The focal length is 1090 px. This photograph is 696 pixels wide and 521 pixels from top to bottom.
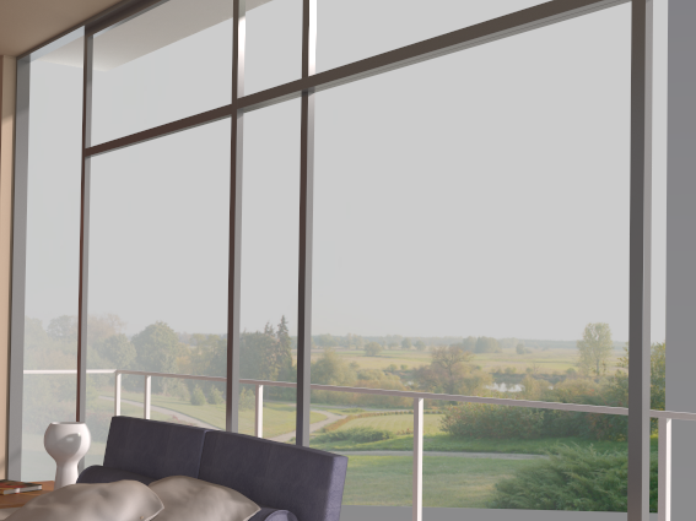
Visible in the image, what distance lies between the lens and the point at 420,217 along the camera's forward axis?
2399 centimetres

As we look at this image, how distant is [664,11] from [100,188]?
42.4 ft

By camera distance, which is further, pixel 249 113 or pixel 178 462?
pixel 249 113

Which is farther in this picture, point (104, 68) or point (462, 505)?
point (462, 505)

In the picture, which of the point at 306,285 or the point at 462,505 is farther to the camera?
the point at 462,505

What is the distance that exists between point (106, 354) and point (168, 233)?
3043 mm

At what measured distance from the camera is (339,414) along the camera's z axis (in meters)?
23.7

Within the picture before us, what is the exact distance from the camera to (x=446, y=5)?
957 inches

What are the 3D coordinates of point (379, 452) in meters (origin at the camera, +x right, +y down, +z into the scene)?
(0.69, 4.20, 23.64)

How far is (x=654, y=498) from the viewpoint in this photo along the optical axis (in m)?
23.5

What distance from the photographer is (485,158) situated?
2406 cm

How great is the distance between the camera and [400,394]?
516 cm

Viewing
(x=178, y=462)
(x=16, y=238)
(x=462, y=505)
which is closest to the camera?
(x=178, y=462)

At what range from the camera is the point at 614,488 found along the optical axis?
77.1ft

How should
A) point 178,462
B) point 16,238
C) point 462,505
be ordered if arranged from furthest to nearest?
1. point 462,505
2. point 16,238
3. point 178,462

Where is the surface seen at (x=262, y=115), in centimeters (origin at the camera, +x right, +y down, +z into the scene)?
(-191, -320, 2421)

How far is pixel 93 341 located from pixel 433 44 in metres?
21.0

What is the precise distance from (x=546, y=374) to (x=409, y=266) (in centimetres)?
377

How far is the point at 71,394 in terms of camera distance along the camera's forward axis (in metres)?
23.9

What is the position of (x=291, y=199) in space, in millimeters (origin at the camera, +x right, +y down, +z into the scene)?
(-1250, -1350, 24071)

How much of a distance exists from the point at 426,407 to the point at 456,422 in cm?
71

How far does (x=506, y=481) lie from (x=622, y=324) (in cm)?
421

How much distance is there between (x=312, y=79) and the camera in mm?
4549
